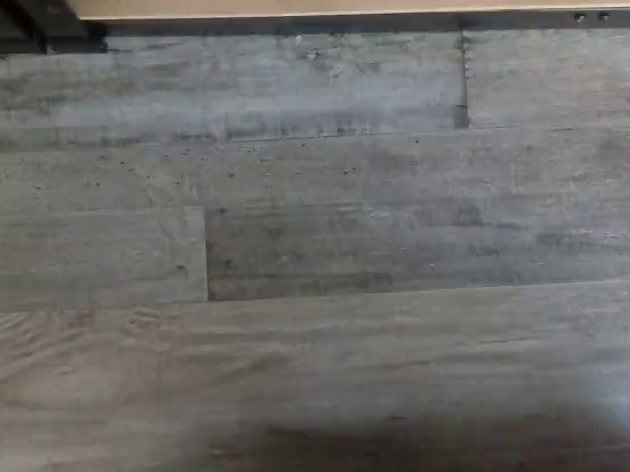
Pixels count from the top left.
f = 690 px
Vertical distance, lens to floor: 61.4 cm.
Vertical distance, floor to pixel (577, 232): 0.0 cm.
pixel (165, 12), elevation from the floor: 6.9 cm.
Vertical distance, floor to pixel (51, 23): 6.8 cm.
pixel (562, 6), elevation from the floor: 6.3 cm.
